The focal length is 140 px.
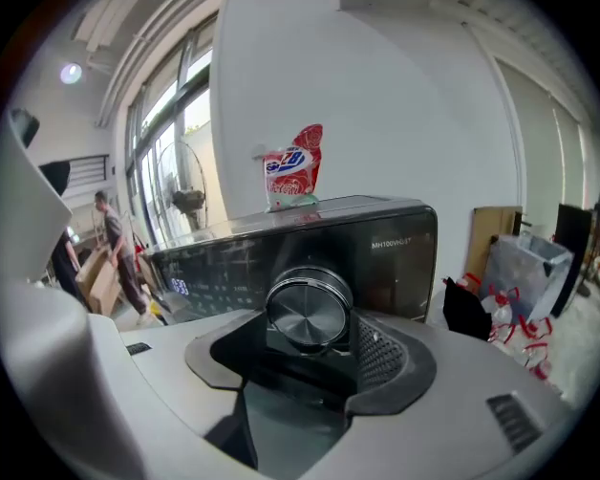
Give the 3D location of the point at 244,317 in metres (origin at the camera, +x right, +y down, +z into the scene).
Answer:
(-0.032, 0.044, 0.074)

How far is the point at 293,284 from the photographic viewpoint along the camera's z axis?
0.294 ft

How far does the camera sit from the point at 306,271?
96 mm

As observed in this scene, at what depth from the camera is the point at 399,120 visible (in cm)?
55.9

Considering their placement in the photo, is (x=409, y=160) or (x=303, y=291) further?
(x=409, y=160)

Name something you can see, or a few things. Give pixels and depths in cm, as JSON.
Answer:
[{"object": "washing machine", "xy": [400, 269], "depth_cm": 8.9}]

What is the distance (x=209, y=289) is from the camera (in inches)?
4.74

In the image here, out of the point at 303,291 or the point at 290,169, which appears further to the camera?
the point at 290,169

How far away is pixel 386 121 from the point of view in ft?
1.921

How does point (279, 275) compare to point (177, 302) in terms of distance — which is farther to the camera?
point (177, 302)

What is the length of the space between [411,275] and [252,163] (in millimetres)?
1036

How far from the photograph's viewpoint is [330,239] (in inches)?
3.99

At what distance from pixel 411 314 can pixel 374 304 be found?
3.7 centimetres

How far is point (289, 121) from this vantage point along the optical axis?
73.4cm

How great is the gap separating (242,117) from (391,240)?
120.4 cm

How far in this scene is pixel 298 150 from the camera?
37.1 centimetres

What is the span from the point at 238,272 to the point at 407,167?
93.2 centimetres

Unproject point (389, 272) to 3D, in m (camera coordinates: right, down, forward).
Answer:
(0.063, 0.023, 0.091)
